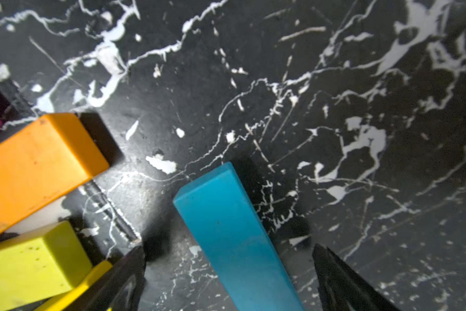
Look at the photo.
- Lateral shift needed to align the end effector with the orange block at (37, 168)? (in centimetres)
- 8.1 cm left
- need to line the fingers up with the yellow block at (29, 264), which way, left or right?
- left
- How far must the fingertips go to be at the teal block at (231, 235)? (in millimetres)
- 22 mm
